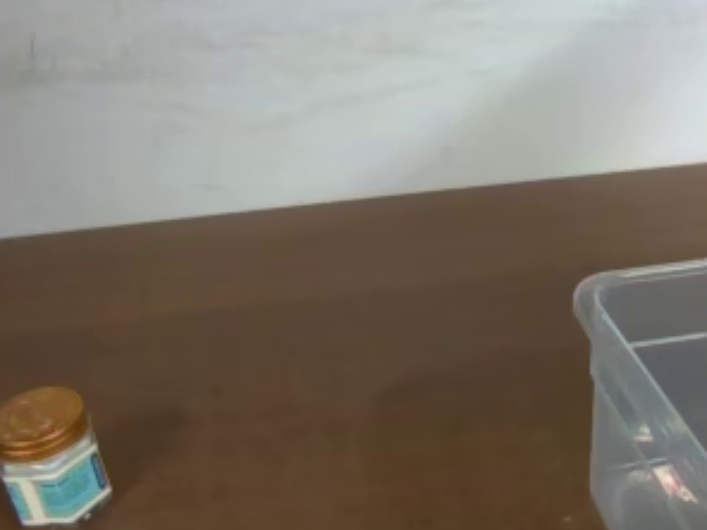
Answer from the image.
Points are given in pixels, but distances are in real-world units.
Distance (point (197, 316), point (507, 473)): 233 millimetres
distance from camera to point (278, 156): 624 millimetres
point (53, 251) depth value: 601 millimetres
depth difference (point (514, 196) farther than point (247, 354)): 170 millimetres
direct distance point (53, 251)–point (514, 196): 358 millimetres
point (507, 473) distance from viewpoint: 342 millimetres
